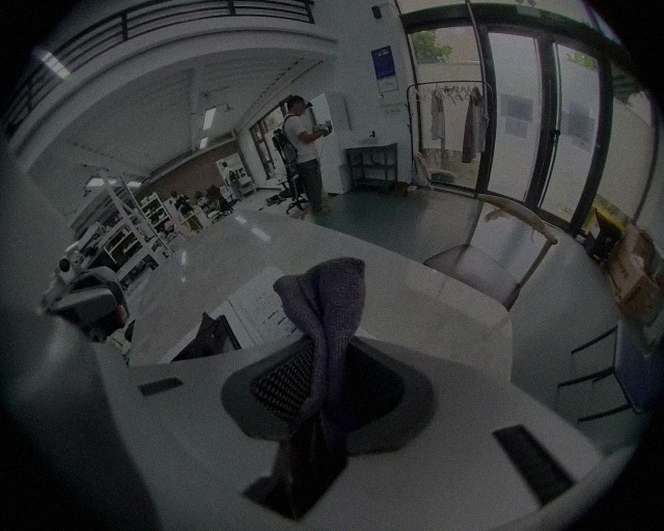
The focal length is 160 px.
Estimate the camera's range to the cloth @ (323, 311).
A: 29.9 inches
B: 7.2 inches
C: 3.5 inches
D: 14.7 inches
C
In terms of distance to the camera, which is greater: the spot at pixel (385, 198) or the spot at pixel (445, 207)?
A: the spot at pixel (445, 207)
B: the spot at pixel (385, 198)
B
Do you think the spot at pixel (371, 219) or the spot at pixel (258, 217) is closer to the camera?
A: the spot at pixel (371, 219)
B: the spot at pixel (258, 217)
B
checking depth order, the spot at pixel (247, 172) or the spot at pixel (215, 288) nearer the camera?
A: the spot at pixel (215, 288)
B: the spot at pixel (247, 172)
A
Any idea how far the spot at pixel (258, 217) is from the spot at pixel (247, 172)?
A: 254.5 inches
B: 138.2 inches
A
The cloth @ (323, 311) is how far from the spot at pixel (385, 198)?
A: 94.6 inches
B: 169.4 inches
A
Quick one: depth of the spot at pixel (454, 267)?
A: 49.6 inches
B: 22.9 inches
B
